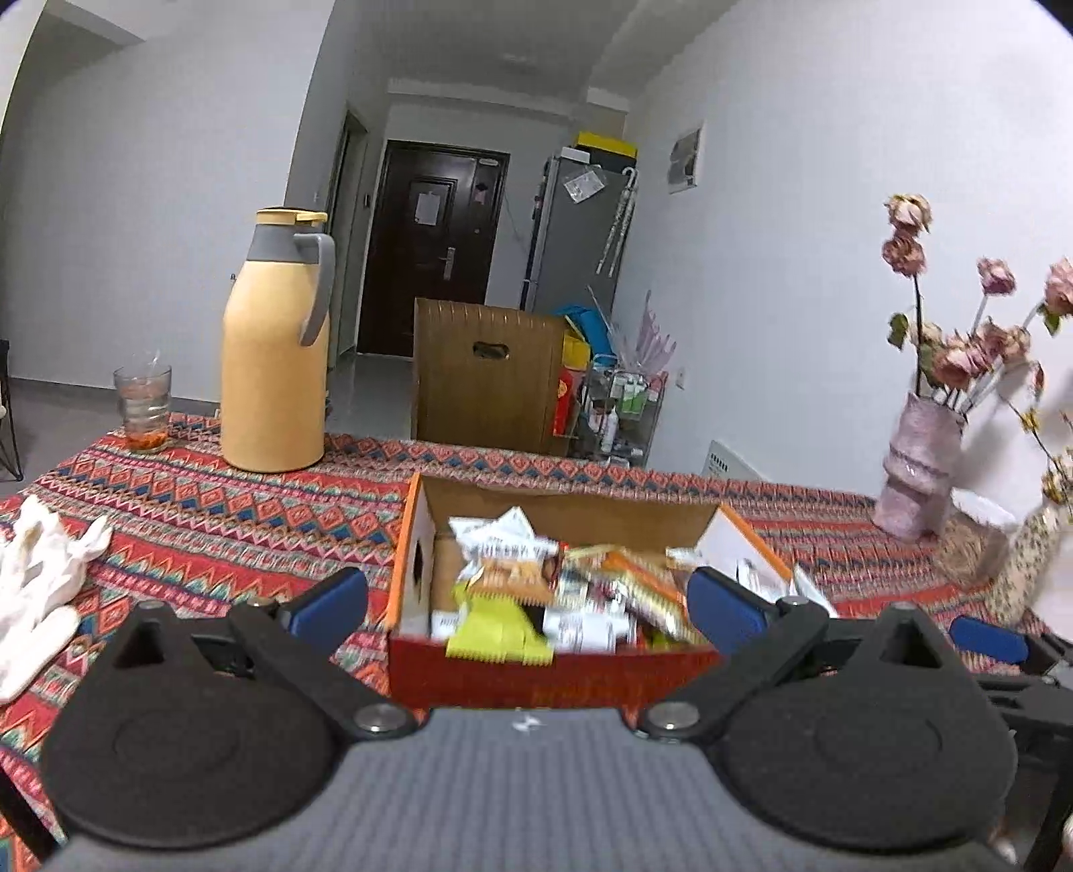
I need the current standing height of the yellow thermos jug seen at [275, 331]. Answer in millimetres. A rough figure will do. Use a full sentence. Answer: The yellow thermos jug seen at [275, 331] stands 293 millimetres high.
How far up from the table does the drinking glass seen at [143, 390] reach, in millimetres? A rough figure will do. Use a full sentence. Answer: The drinking glass seen at [143, 390] rises 105 millimetres from the table.
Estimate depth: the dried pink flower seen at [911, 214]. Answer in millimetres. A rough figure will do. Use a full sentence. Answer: The distance from the camera to the dried pink flower seen at [911, 214] is 500 millimetres.
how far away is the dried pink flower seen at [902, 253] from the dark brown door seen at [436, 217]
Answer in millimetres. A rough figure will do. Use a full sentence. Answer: The distance separating the dark brown door seen at [436, 217] and the dried pink flower seen at [902, 253] is roughly 4553 millimetres.
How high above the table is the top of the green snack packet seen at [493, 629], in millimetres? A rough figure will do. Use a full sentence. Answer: Measured up from the table, the highest point of the green snack packet seen at [493, 629] is at 73 millimetres.
